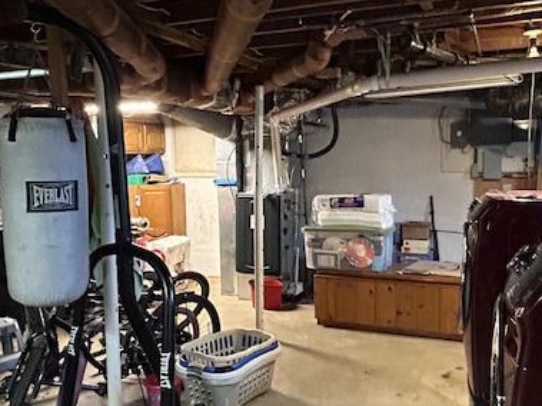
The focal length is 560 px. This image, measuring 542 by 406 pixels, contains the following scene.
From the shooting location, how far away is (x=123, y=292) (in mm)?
2505

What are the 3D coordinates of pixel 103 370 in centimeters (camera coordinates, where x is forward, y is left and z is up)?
(340, 102, -103)

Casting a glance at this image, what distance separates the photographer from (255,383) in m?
3.43

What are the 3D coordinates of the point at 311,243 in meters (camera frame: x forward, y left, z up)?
(5.11, -0.37, -0.38)

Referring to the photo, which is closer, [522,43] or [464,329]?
[464,329]

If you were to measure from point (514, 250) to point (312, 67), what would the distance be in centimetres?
179

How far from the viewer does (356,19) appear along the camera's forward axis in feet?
9.78

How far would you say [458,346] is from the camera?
4.43 m

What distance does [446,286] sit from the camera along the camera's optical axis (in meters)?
4.61

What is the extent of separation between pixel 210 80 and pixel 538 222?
7.13 feet

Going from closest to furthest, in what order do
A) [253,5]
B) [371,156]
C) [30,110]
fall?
[253,5] < [30,110] < [371,156]

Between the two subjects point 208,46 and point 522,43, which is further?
point 522,43

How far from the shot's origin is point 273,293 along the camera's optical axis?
5.52m

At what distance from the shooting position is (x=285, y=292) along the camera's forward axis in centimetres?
571

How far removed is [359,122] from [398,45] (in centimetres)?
276

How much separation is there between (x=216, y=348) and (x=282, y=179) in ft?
8.13

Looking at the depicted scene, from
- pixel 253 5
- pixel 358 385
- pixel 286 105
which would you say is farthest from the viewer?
pixel 286 105

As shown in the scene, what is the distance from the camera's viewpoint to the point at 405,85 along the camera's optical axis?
11.8 feet

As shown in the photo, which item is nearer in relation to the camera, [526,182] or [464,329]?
[464,329]

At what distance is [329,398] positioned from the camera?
11.6 ft

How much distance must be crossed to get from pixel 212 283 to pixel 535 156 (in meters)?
3.97

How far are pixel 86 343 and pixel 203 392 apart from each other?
2.41 feet

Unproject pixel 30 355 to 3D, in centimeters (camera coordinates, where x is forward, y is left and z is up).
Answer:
(277, 119, -76)
